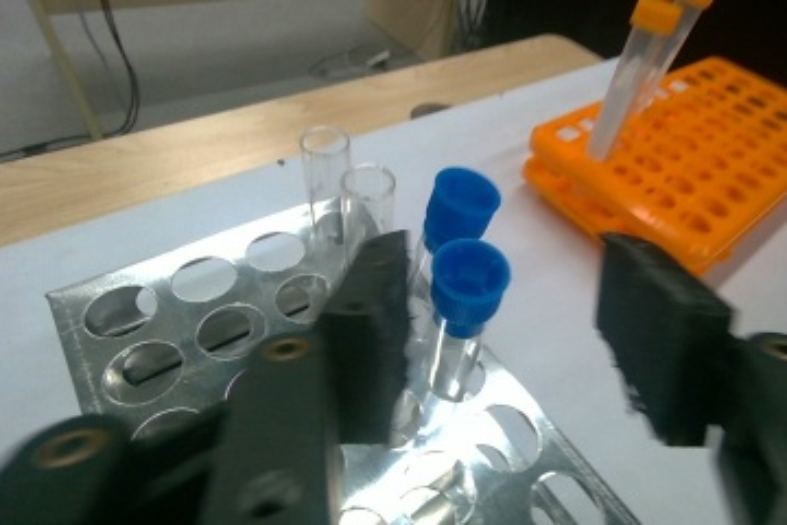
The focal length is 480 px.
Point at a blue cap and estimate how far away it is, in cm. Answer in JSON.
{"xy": [471, 274], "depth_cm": 9.2}
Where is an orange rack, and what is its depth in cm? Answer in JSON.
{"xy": [729, 141], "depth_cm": 31.2}
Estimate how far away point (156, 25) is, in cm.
178.2
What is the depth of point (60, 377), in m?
0.19
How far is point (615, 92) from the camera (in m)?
0.25
